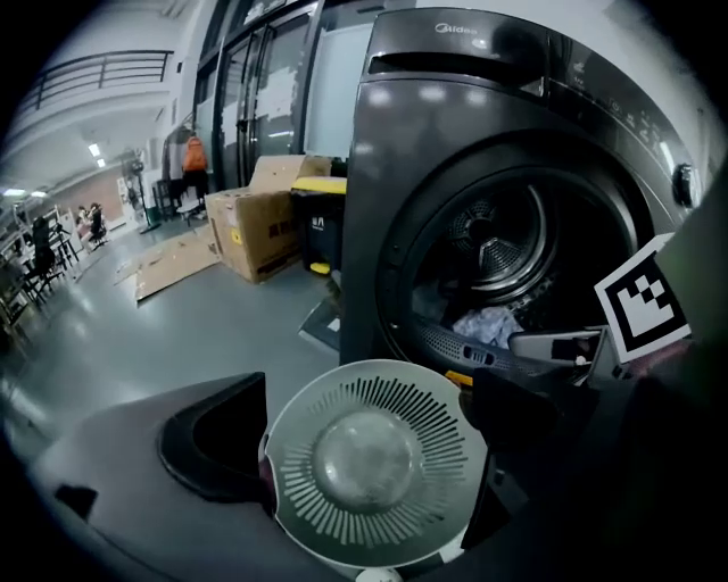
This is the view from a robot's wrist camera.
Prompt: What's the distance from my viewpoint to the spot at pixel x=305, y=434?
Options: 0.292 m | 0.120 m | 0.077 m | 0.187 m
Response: 0.292 m

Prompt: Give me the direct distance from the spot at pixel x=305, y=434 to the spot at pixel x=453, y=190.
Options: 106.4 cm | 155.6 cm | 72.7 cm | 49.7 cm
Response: 49.7 cm

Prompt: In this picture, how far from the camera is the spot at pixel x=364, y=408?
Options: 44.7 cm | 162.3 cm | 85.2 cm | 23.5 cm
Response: 44.7 cm

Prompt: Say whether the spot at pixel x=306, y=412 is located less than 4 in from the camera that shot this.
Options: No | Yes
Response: No

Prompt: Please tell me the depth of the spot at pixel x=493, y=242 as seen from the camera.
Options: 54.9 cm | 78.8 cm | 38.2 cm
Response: 54.9 cm

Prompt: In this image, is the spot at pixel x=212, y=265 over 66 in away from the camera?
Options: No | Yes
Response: No

